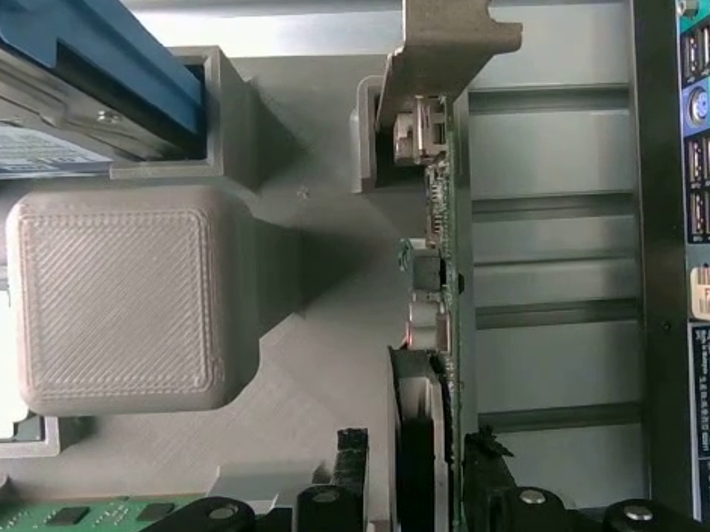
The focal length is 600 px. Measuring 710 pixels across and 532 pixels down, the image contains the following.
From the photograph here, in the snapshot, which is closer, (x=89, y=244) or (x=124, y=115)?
(x=89, y=244)

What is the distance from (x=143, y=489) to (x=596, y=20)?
0.782ft

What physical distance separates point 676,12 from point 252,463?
216 millimetres

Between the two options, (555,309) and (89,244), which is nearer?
(89,244)

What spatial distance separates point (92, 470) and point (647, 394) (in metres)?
0.201

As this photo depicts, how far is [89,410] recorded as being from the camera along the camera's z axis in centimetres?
7.6

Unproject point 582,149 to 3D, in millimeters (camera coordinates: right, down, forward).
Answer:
(85, -43, 215)

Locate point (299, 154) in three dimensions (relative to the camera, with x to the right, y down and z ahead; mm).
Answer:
(-20, -40, 214)

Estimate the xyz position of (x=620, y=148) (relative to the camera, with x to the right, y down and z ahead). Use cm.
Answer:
(9.9, -4.4, 21.4)

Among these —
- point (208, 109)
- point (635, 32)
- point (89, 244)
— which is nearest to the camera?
point (89, 244)

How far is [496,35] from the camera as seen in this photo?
0.304 ft

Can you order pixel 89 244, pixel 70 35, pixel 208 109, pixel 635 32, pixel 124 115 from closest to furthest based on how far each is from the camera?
pixel 89 244
pixel 70 35
pixel 124 115
pixel 208 109
pixel 635 32

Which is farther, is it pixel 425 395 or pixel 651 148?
pixel 651 148

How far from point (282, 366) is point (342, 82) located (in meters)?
0.105

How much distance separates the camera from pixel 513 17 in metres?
0.216

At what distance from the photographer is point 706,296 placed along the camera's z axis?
0.187 meters

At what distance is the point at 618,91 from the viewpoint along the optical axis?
21.4 cm

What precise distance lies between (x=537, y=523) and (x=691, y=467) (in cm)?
14.4

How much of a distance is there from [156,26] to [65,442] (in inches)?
5.96

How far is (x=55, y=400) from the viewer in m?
0.076

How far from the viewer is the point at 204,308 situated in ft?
0.245

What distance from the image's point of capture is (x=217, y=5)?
0.219 m

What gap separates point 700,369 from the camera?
200 mm
